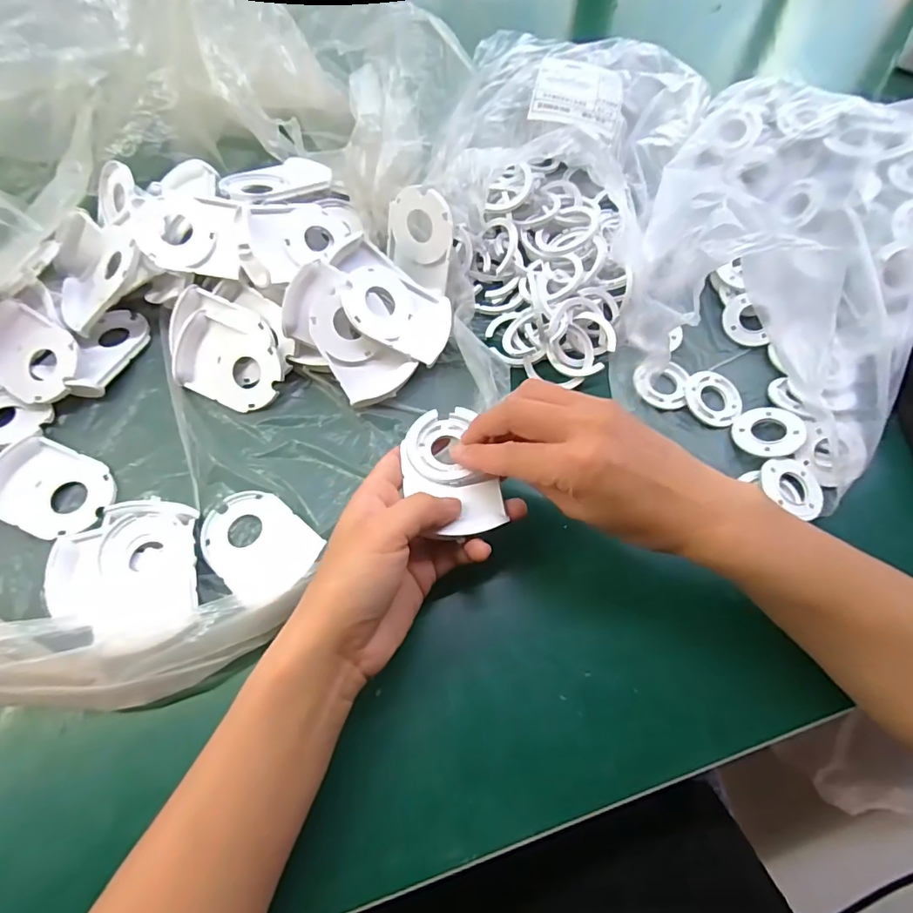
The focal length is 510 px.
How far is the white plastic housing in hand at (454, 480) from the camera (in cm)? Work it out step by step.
Edges: (426, 412), (470, 536)
True size ≈ 7.8 cm
Size in the image = √((470 - 426)² + (536 - 412)²) = 132 px
Distance from the camera = focal length · true size / size in the image = 510 · 7.8 / 132 = 30.1 cm
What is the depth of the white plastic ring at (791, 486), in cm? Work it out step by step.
Edges: (762, 464), (823, 509)
True size ≈ 5.1 cm
Size in the image = √((823 - 762)² + (509 - 464)²) = 76 px
Distance from the camera = focal length · true size / size in the image = 510 · 5.1 / 76 = 34.2 cm
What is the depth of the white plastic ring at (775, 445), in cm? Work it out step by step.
Edges: (730, 432), (807, 432)
True size ≈ 5.5 cm
Size in the image = 807 - 730 = 77 px
Distance from the camera = focal length · true size / size in the image = 510 · 5.5 / 77 = 36.4 cm
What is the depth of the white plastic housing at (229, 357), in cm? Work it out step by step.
Edges: (170, 318), (286, 373)
True size ≈ 9.6 cm
Size in the image = √((286 - 170)² + (373 - 318)²) = 128 px
Distance from the camera = focal length · true size / size in the image = 510 · 9.6 / 128 = 38.2 cm
